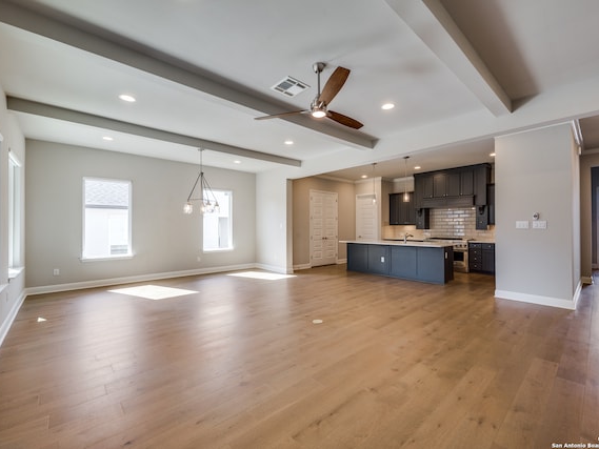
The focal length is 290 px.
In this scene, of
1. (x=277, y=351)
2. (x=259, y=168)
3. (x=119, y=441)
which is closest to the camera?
(x=119, y=441)

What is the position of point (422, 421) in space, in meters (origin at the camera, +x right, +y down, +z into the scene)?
(0.80, 1.27, 1.84)

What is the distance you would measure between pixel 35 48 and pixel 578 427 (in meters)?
5.17

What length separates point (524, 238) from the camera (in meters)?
4.47

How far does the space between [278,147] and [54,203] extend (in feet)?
14.6

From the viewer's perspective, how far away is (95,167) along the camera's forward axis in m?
6.05

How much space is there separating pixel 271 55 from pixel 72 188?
531 centimetres

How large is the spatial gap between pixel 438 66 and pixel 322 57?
120 centimetres

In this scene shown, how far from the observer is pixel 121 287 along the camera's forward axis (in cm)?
598

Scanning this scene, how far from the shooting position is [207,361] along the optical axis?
8.91ft

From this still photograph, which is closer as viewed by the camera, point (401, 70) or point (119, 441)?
point (119, 441)

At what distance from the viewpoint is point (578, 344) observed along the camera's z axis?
9.66ft

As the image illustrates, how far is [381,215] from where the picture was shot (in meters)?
9.18

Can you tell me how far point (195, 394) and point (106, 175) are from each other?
18.7 feet

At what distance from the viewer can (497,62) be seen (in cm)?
285

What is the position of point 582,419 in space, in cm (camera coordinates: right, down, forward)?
(185, 127, 183)

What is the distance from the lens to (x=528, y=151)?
174 inches

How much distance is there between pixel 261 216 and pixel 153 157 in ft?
10.4

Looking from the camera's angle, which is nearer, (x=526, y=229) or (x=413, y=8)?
(x=413, y=8)

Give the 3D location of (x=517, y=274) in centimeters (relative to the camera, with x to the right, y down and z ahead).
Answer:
(353, 82, 457)

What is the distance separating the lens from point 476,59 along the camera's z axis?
2654mm

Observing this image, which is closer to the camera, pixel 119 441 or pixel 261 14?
pixel 119 441

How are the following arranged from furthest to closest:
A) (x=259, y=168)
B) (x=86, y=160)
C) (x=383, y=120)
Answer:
1. (x=259, y=168)
2. (x=86, y=160)
3. (x=383, y=120)
